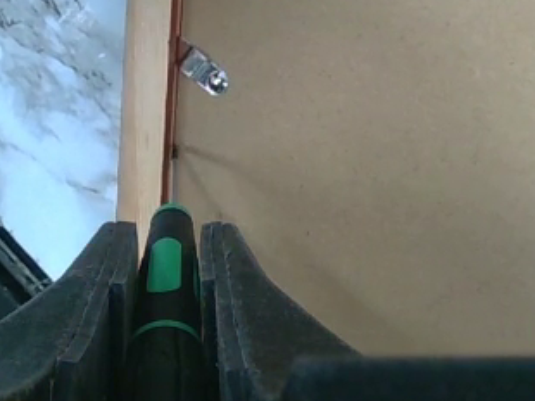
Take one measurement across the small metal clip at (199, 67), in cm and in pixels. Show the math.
True size: about 1.7 cm
Endpoints: (183, 56), (227, 87)
Size in pixels = sqrt((227 - 183)^2 + (87 - 56)^2) = 54 px
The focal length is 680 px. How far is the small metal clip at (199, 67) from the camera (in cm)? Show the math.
Distance from the camera = focal length * true size / size in pixels = 680 * 1.7 / 54 = 21.4 cm
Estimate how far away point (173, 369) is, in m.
0.100
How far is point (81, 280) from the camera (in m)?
0.106
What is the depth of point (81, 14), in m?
0.225
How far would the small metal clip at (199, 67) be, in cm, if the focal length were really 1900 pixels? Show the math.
Distance from the camera = focal length * true size / size in pixels = 1900 * 1.7 / 54 = 59.8 cm
